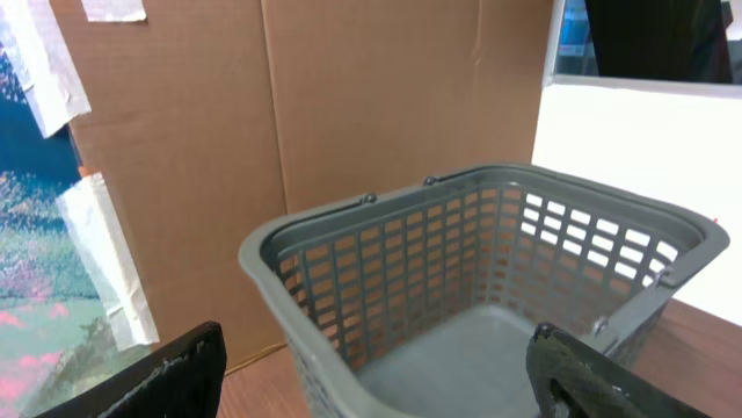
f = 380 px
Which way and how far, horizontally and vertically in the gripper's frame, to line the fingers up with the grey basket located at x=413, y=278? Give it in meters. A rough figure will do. Go 0.05 m to the right and 0.24 m down.
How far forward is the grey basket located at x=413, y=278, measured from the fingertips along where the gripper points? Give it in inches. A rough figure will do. 14 in from the fingertips.
